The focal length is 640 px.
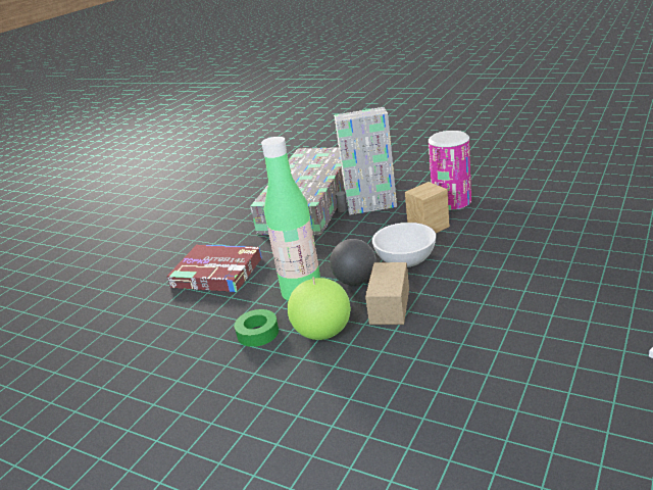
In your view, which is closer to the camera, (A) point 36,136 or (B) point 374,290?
(B) point 374,290

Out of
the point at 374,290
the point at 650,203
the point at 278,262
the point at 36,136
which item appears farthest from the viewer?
the point at 36,136

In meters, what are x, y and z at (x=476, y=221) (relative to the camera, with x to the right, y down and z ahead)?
(0.245, -0.039, 1.037)

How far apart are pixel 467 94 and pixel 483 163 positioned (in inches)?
17.82

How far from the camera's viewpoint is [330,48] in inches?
91.12

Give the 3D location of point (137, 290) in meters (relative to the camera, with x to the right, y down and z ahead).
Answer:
(-0.297, 0.071, 0.998)

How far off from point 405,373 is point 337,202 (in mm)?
453

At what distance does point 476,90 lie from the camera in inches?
64.47

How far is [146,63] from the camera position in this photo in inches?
100.44

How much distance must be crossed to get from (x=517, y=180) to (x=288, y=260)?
50.1 centimetres

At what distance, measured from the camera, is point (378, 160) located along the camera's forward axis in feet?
3.532

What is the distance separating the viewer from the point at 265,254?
1.039 meters

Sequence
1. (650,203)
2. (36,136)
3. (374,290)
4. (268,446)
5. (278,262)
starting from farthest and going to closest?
(36,136)
(650,203)
(278,262)
(374,290)
(268,446)

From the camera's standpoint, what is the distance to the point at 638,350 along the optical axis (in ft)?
2.365

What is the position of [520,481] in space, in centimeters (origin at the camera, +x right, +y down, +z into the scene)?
(18.1, 21.9, 59.2)

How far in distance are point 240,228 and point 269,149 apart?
1.148ft

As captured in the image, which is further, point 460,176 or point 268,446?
point 460,176

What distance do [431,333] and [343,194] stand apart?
0.391 metres

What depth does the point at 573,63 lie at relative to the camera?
5.638ft

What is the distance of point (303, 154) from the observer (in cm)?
125.4

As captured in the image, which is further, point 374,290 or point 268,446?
point 374,290

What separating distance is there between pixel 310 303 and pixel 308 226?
0.424 ft

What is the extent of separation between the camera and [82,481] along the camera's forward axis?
0.669 metres
